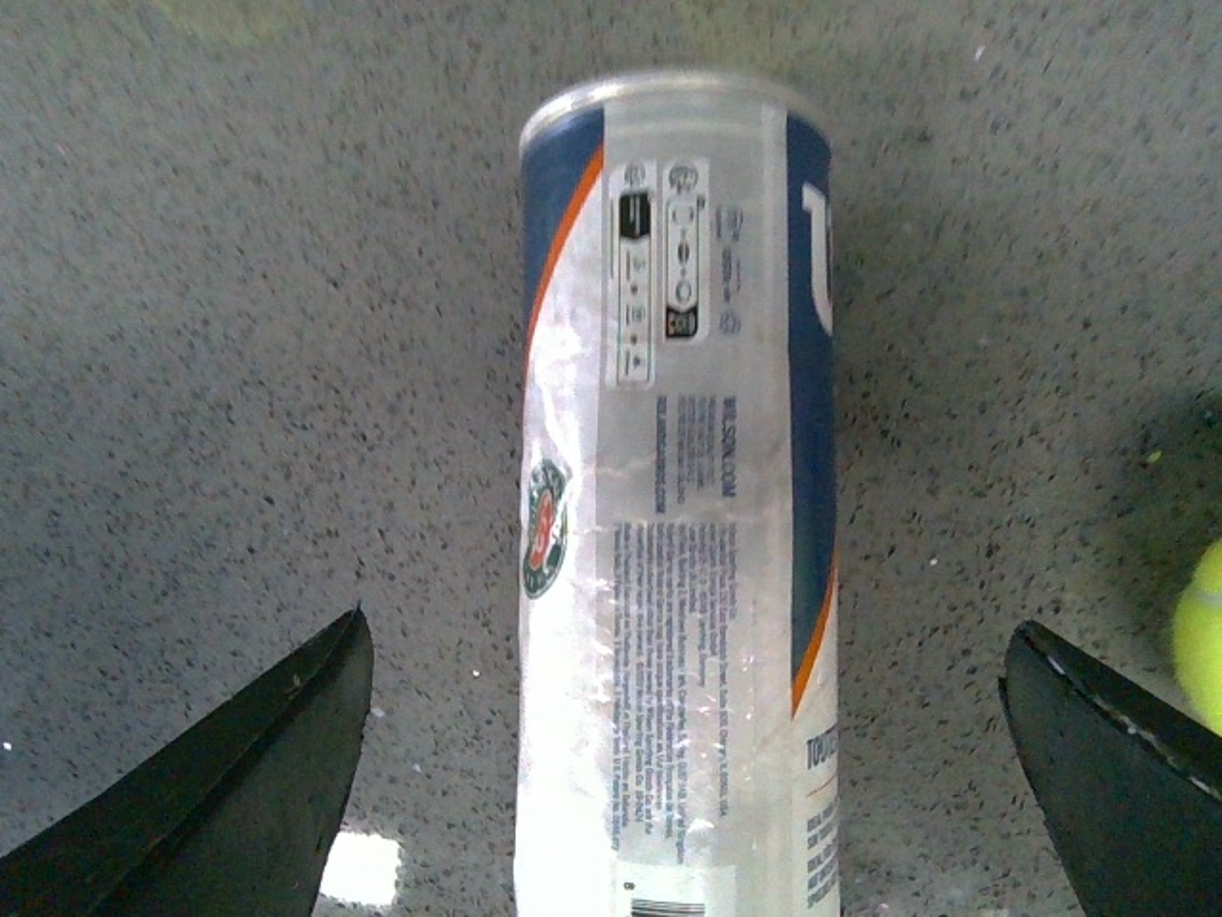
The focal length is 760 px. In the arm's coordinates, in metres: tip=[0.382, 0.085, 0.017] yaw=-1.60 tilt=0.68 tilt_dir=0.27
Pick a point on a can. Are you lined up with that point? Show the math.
Can: at (669, 518)
Going straight down, the gripper lands at: (708, 613)
Error right in the picture ≈ -0.008 m
Error up in the picture ≈ 0.019 m
Picture right, in the arm's axes = (cos(yaw), sin(yaw)) = (cos(-1.60), sin(-1.60)) = (-0.029, -1.000)
Picture up, in the arm's axes = (-sin(yaw), cos(yaw)) = (1.000, -0.029)
Move = error right × picture right + error up × picture up = -0.008 × (-0.029, -1.000) + 0.019 × (1.000, -0.029) = (0.019, 0.007) m
Target = tip + move = (0.382, 0.085) + (0.019, 0.007) = (0.401, 0.092) m
Distance to move = √(0.019² + 0.007²) = 0.02025 m
Lined up (within 0.02 m)? 0.02025 ≥ 0.02, so no
